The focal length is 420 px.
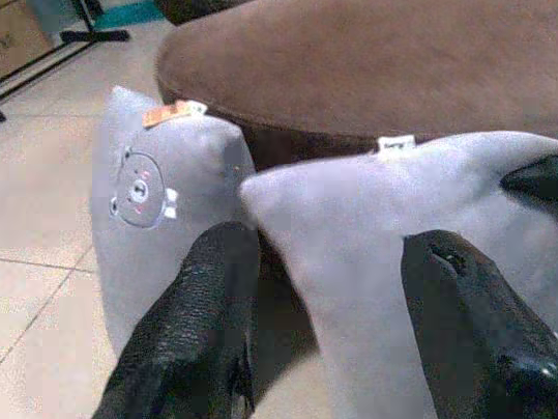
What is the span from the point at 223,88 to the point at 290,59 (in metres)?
0.08

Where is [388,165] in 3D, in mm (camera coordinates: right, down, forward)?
(81, -32, 307)

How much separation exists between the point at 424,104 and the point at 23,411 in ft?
2.31

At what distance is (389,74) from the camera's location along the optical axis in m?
0.38

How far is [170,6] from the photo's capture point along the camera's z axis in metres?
0.62

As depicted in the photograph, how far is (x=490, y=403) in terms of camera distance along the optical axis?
62mm

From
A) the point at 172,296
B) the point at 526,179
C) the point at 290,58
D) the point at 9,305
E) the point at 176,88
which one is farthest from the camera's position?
the point at 9,305

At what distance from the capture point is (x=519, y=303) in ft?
0.22

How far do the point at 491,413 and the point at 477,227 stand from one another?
26.0 cm

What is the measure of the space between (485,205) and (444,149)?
5.0 cm

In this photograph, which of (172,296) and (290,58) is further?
(290,58)

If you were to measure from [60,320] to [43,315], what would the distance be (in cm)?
4.2

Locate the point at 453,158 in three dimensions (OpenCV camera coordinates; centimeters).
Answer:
(12.4, -3.6, 29.3)

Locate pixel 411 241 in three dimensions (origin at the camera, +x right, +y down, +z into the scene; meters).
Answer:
(0.031, 0.008, 0.098)

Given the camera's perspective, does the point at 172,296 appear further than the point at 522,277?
No

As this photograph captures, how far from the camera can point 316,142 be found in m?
0.41

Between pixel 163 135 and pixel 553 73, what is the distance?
0.35 m

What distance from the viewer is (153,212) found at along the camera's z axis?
0.41m

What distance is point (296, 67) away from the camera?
41.8cm

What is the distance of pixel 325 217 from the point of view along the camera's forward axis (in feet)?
1.08

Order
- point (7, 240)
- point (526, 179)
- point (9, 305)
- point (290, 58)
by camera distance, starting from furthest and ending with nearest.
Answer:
1. point (7, 240)
2. point (9, 305)
3. point (290, 58)
4. point (526, 179)

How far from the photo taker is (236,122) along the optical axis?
45.1 cm

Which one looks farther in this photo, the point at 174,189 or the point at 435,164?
the point at 174,189
